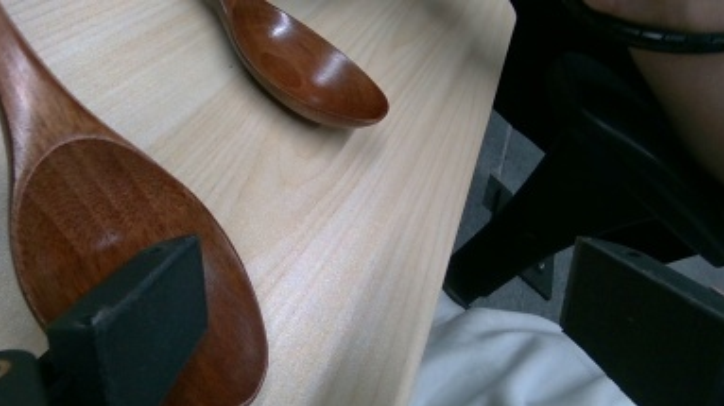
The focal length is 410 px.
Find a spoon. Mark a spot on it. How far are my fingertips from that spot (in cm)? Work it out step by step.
Where the fingertips would meet: pixel (383, 254), depth ≈ 11.4 cm
Spoon: pixel (101, 203), depth ≈ 7.7 cm
Ahead = object depth - fingertip depth = 7.7 - 11.4 = -3.7 cm
Right of the fingertips ≈ -5.6 cm
Down from the fingertips ≈ -1.2 cm
Distance = √(ahead² + right² + down²) = √((-3.7)² + (-5.6)² + (-1.2)²) = 6.8 cm
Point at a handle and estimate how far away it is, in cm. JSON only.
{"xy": [46, 116], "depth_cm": 7.2}
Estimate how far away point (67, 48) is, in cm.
11.5
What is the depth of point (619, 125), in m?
0.268
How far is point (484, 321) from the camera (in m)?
0.270
